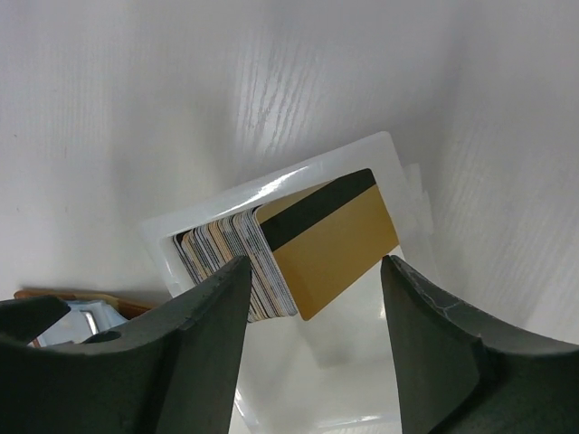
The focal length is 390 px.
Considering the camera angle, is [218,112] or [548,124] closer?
[548,124]

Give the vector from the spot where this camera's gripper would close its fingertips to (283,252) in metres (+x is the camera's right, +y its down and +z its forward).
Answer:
(-0.012, -0.002, 0.019)

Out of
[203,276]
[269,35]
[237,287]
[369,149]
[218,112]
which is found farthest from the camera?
[218,112]

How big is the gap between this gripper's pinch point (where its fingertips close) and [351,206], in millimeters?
35

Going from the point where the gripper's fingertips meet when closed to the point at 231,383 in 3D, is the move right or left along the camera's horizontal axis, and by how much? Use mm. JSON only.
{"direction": "left", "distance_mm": 27}

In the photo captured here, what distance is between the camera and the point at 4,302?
0.190 meters

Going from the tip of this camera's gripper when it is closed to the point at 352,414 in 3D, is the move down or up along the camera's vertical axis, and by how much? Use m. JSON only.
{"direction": "down", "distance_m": 0.107}

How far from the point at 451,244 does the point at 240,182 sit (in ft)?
0.438

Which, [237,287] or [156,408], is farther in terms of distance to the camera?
[237,287]

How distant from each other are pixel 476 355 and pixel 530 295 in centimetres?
20.1

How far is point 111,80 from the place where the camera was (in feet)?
0.806

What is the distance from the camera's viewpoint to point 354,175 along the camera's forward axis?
15.5cm

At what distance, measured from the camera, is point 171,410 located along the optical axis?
0.237 feet

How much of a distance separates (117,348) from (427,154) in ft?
0.612

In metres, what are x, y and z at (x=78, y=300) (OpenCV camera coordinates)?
(-0.164, 0.065, 0.317)

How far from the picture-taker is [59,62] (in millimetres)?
251

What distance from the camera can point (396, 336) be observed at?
0.391 ft

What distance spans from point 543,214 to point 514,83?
0.239 feet

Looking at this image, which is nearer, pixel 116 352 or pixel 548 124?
pixel 116 352

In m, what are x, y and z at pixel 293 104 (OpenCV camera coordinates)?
(0.003, -0.063, 0.220)

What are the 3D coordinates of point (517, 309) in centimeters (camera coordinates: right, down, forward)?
(13.9, 5.7, 22.7)

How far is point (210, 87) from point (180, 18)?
3.9 centimetres

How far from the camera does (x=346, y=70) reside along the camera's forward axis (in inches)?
8.11

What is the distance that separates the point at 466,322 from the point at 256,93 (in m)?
0.180

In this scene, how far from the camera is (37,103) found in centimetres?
26.7

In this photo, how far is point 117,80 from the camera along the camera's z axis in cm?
24.5

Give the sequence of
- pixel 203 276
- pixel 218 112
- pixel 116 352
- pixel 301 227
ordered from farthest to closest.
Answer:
pixel 218 112
pixel 203 276
pixel 301 227
pixel 116 352
